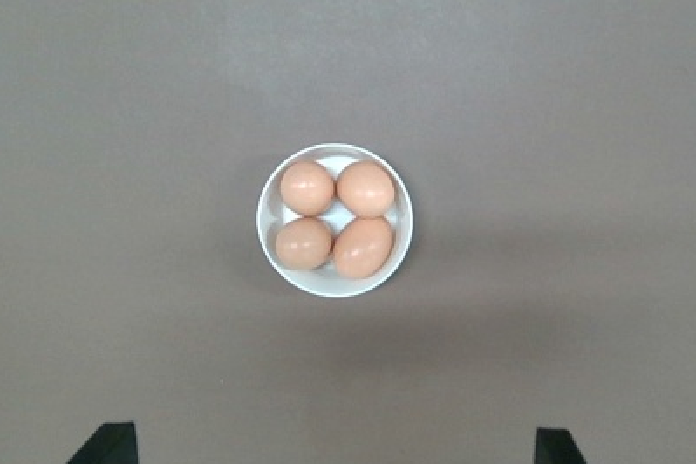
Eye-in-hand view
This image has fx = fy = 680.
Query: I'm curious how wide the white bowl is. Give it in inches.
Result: 4.8 inches
